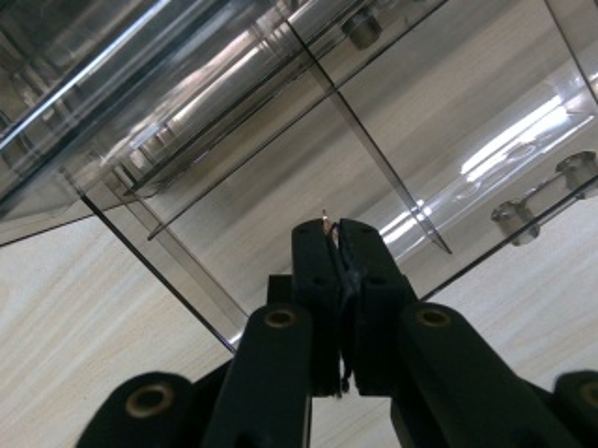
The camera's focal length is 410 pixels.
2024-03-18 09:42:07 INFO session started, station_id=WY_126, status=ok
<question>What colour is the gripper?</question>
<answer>Black</answer>
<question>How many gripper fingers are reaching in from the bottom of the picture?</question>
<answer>There are two gripper fingers.</answer>
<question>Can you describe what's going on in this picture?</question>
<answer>A black two-fingered gripper reaches in from the bottom of the view toward a see-through plastic structure with flat panels and a curved, shiny part. The structure rests on a pale surface with a wood-grain look, and bright reflections show on the plastic.</answer>
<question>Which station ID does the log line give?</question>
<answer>The station ID in the log line is WY_126.</answer>
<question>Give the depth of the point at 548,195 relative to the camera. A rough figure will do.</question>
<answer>12 cm</answer>
